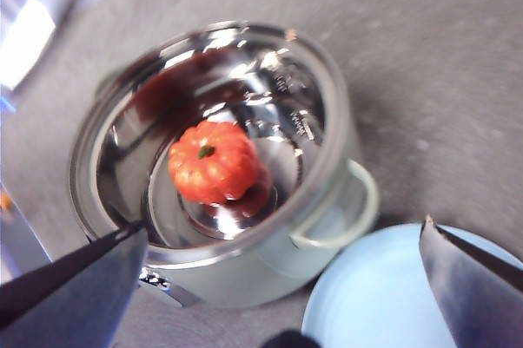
<question>You're trying to reach the blue plate at x=382, y=304. Move left or right?</question>
<answer>Looks like right.</answer>
<question>Camera view: the steamer at x=261, y=273 left or right of the gripper?</question>
<answer>I'd say left.</answer>
<question>With a tolerance of 4cm, is the gripper pointed at the orange-red pumpkin at x=213, y=160? Answer yes or no.</question>
<answer>No</answer>
<question>What forward distance along the tool axis separates the fingertips from the steamer at x=261, y=273?</question>
<answer>Around 12.0cm to go.</answer>
<question>on the wrist cam picture how far up or down is the blue plate at x=382, y=304 from where the fingers aim</question>
<answer>About 17.0cm down.</answer>
